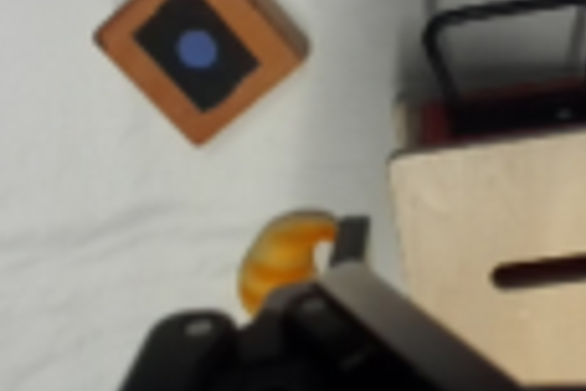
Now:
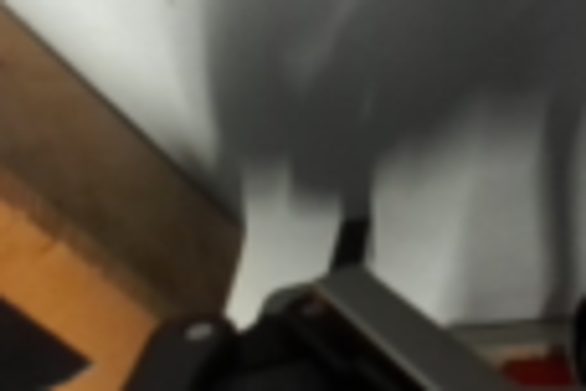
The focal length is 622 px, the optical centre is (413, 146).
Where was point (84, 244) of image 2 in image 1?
[263, 14]
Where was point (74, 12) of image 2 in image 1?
out of view
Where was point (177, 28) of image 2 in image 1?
out of view
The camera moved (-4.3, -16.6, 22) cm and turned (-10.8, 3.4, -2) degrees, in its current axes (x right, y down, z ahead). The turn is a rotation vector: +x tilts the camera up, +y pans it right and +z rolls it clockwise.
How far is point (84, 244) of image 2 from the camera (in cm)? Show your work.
Match in image 1: (263, 14)
Lens distortion: small
Corrected for the turn = (263, 14) rotated by (10.8, -3.4, 2) degrees = (220, -125)
Shift in y = -125 - 244 = -369 px
Pixels from centre = -125 - 146 = -271 px
Depth = (focal length * move down - pixels from centre * move ahead) / shift = (622 * (-16.6) - (-271) * 22) / (-369) = (-10325.2 - (-5962)) / (-369) = -4363.2 / (-369) = 11.8 cm
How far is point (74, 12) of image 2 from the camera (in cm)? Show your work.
Match in image 1: out of view, so can't triangulate
Depth by eye ~ 13.1 cm
